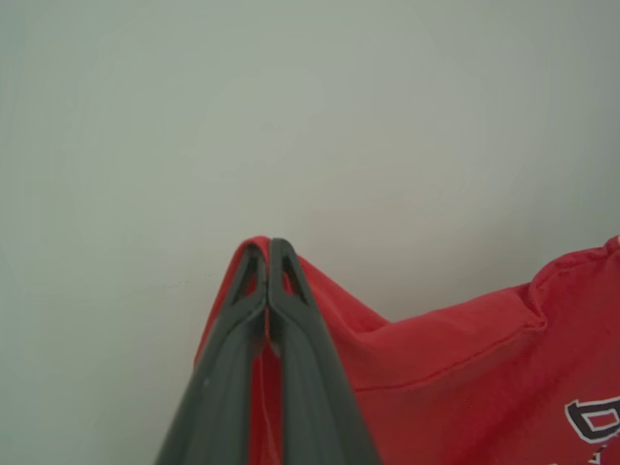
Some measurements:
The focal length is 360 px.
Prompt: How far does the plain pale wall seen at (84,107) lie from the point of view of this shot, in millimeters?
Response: 242 mm.

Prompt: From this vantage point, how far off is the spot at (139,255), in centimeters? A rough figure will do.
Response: 24 cm.

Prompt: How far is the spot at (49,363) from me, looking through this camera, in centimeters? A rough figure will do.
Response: 23 cm.

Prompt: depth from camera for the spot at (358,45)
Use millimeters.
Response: 302 mm.

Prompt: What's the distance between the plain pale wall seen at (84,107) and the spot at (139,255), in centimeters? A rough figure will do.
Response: 12 cm.

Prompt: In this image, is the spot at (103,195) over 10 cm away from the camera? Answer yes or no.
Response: Yes.

